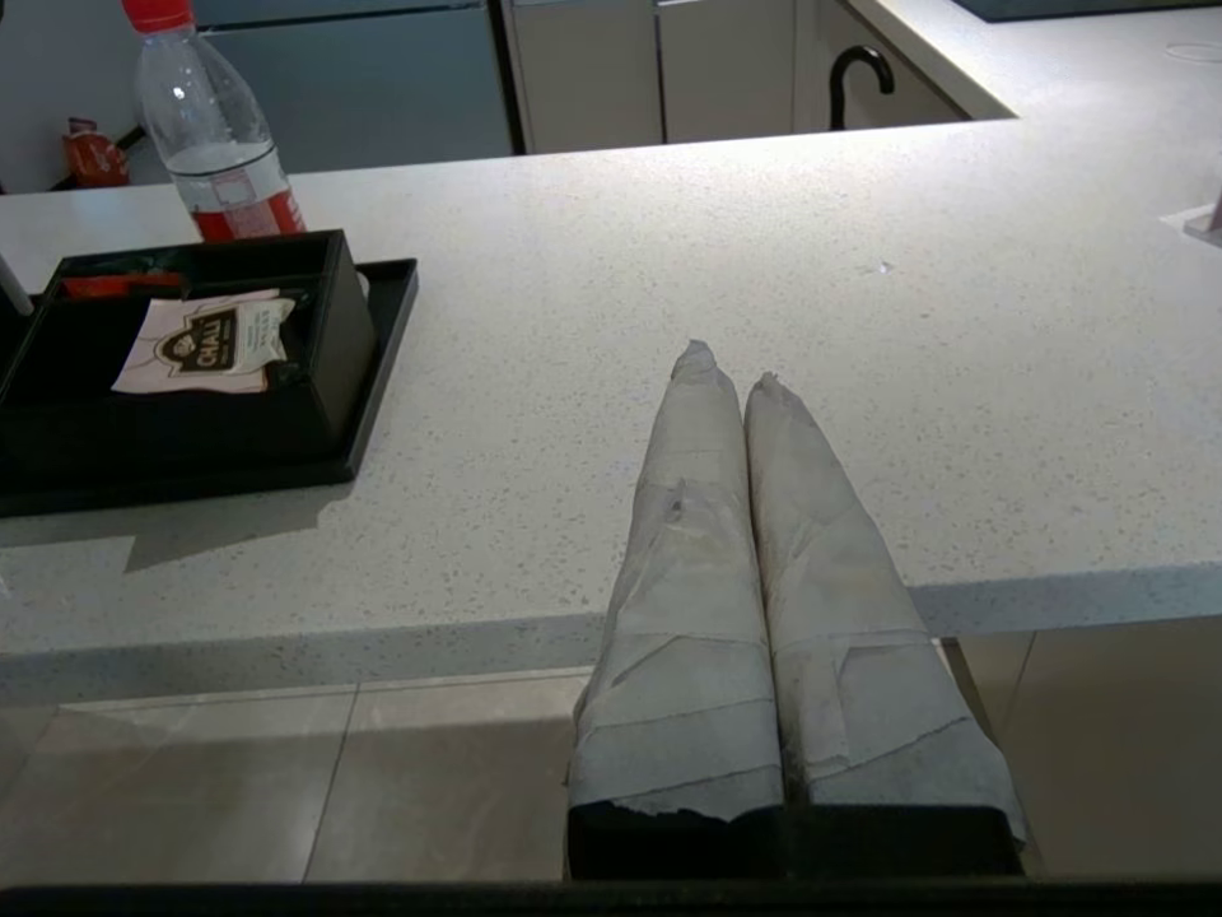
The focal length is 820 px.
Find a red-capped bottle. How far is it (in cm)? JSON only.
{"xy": [200, 112], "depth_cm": 47.6}
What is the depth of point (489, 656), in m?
0.375
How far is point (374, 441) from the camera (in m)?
0.472
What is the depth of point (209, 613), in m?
0.378
